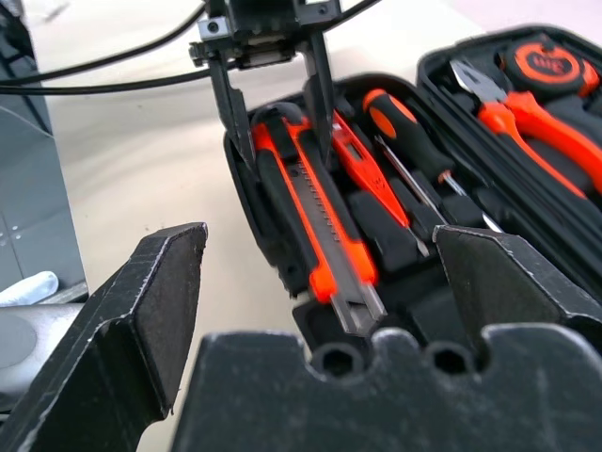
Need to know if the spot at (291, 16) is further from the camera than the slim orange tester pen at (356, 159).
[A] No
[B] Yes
[A] No
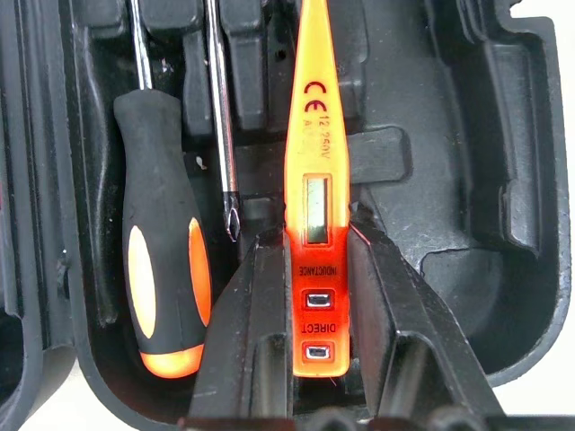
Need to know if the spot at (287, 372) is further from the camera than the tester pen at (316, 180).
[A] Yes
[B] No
[B] No
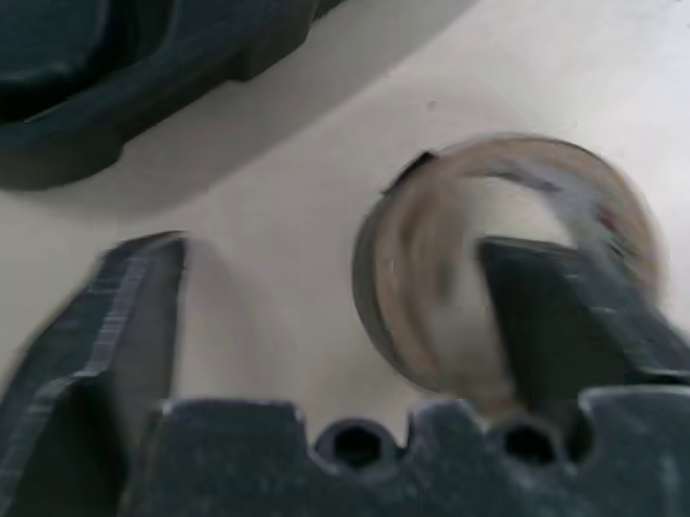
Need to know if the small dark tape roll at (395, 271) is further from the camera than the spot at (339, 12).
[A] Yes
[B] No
[B] No
